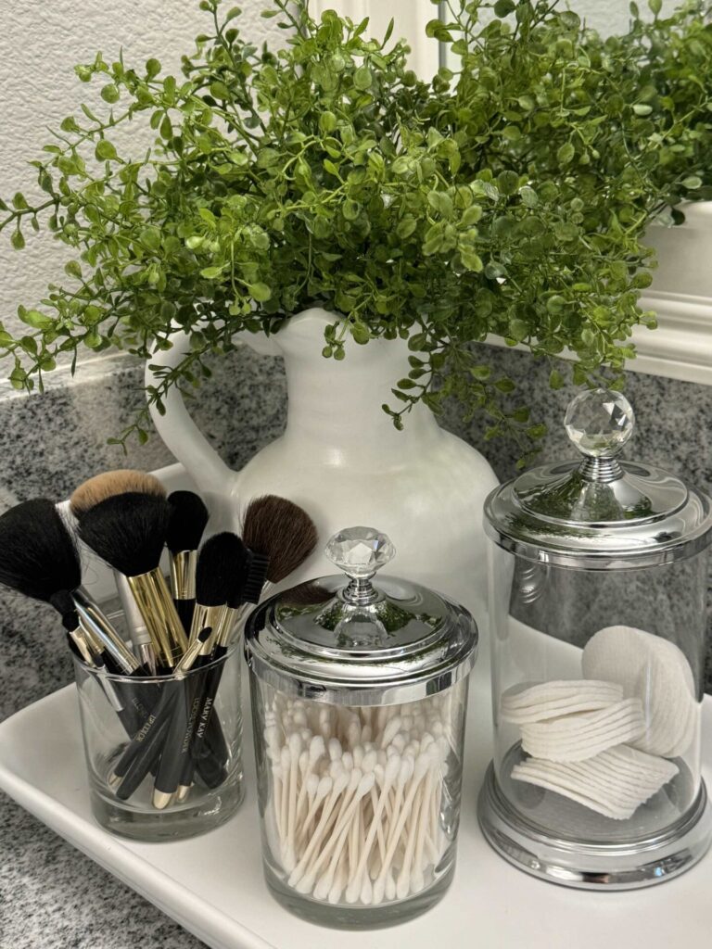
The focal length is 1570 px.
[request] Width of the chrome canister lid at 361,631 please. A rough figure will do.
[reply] 0.11 m wide.
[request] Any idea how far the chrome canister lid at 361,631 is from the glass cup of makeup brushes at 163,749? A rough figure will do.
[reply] I get 0.14 m.
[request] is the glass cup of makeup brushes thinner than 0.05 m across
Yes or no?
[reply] No.
